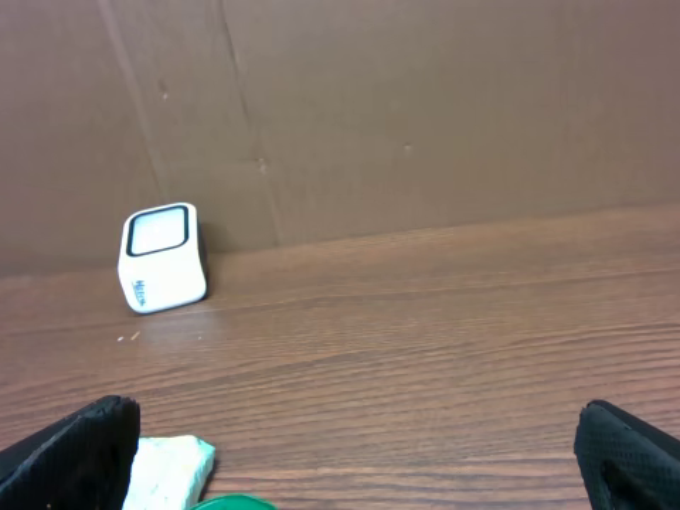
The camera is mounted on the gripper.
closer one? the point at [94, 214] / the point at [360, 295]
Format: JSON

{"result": "point at [360, 295]"}

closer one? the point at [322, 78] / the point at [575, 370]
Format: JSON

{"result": "point at [575, 370]"}

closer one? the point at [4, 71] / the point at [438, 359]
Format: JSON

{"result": "point at [438, 359]"}

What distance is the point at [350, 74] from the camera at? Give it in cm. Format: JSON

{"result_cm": 54.7}

